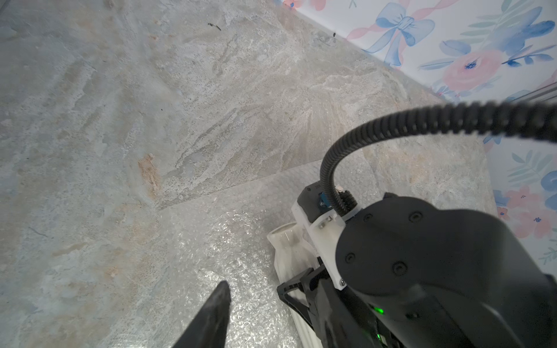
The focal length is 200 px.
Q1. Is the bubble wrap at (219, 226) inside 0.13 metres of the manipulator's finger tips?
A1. No.

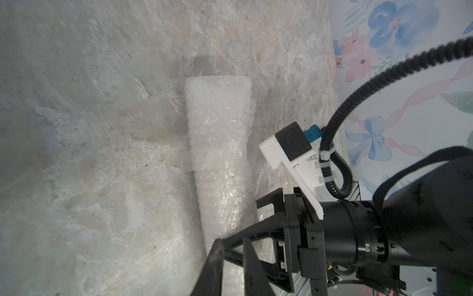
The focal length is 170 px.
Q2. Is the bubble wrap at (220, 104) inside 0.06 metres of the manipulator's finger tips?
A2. No.

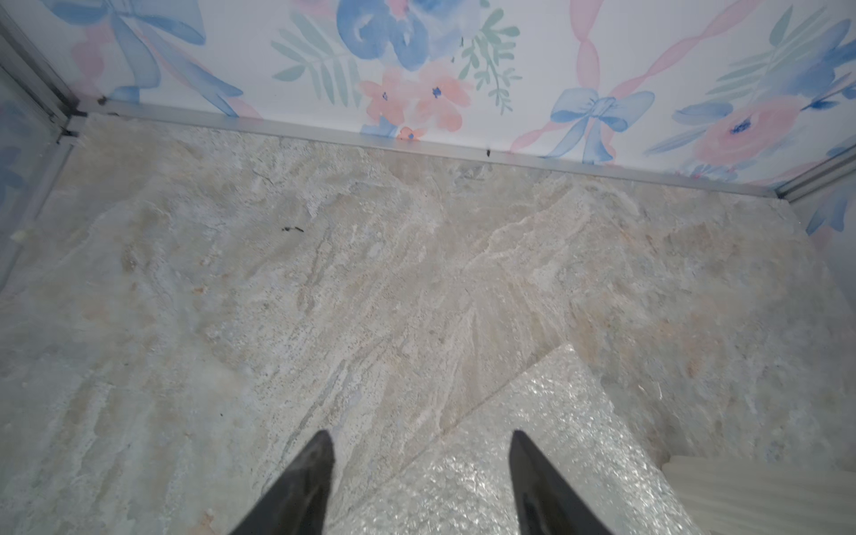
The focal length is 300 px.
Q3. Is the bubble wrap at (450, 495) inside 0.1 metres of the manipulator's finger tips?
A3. No.

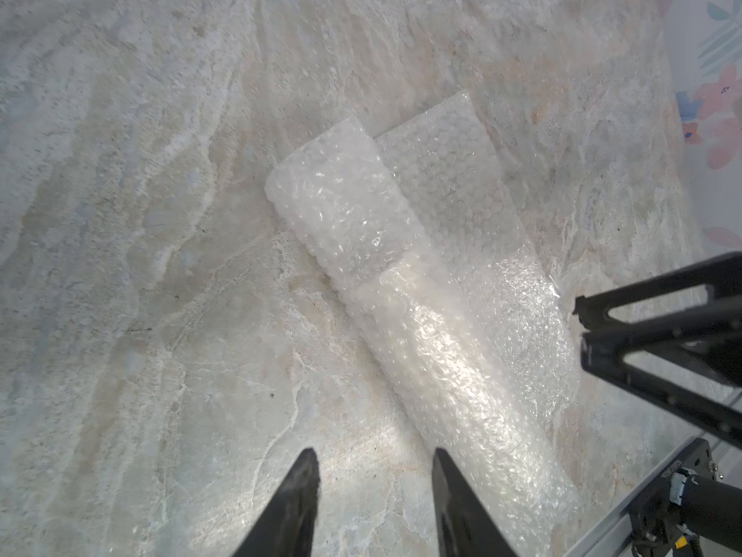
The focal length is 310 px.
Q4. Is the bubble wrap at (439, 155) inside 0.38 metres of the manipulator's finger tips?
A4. Yes.

